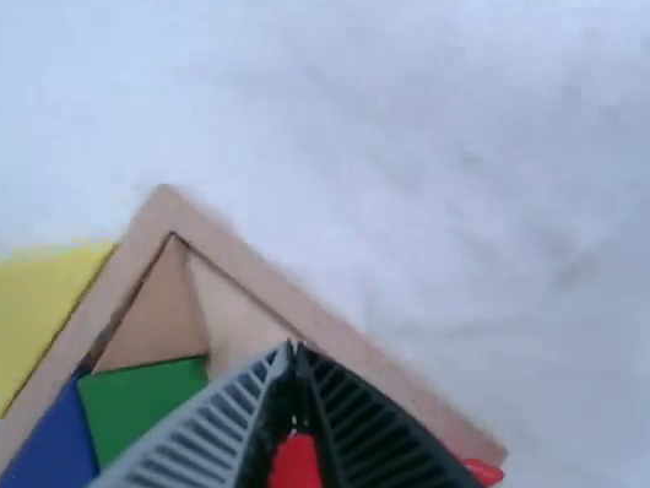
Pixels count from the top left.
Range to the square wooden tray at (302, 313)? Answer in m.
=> 0.146
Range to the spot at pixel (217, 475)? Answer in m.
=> 0.089
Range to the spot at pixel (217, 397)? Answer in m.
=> 0.105
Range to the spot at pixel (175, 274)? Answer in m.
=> 0.147
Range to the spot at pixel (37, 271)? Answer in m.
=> 0.152
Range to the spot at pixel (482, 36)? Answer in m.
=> 0.129
